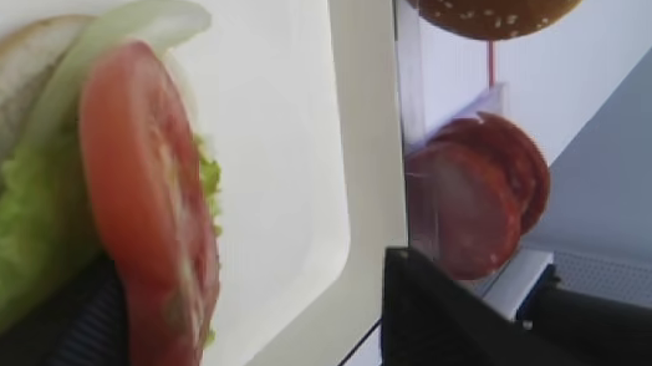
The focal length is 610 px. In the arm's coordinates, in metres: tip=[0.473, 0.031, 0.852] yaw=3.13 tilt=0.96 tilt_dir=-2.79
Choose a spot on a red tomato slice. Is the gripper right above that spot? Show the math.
Red tomato slice: at (148, 242)
Going straight down, the gripper lands at: (58, 248)
Offset right in the picture ≈ -0.023 m, ignoring height (the point only appears right of the landing spot because of the viewpoint)
Offset up in the picture ≈ 0.014 m
Picture right, in the arm's axes = (cos(yaw), sin(yaw)) = (cos(3.13), sin(3.13)) = (-1.000, 0.012)
Picture up, in the arm's axes = (-sin(yaw), cos(yaw)) = (-0.012, -1.000)
Move = offset right × picture right + offset up × picture up = -0.023 × (-1.000, 0.012) + 0.014 × (-0.012, -1.000) = (0.023, -0.014) m
New position = tip + move = (0.473, 0.031) + (0.023, -0.014) = (0.496, 0.017) m
Length of the move = √(0.023² + (-0.014)²) = 0.027 m
Lined up (within 0.02 m)? 0.027 ≥ 0.02, so no
